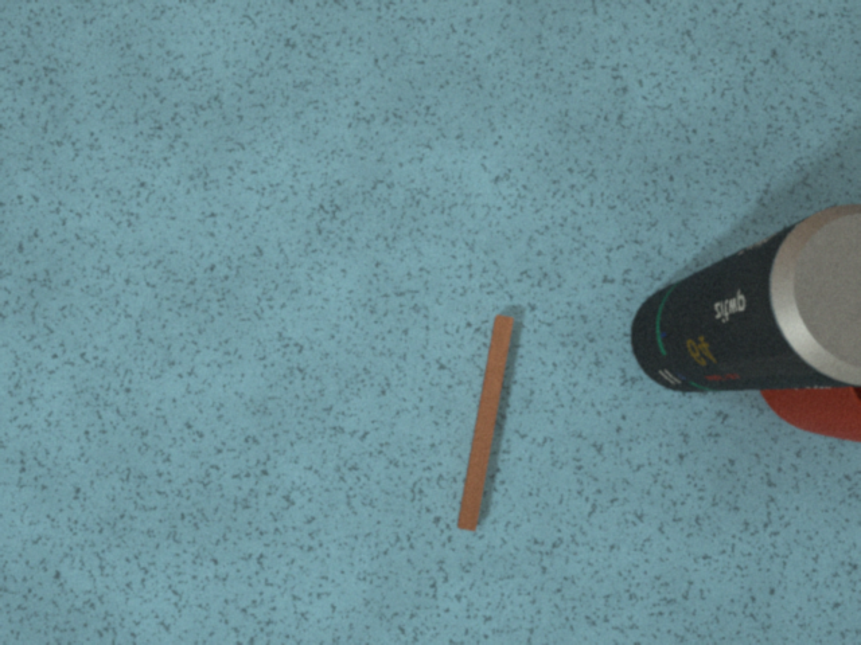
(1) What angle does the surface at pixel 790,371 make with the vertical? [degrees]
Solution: 0 degrees.
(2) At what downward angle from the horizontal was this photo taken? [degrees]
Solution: 83 degrees.
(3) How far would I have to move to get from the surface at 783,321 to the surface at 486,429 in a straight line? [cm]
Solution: 15cm.
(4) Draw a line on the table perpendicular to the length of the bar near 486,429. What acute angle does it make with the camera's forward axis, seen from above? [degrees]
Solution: 79 degrees.
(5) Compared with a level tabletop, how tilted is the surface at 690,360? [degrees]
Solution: 90 degrees.
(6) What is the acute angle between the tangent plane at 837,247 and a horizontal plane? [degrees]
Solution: 0 degrees.
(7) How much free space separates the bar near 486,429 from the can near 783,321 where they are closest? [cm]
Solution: 6cm.
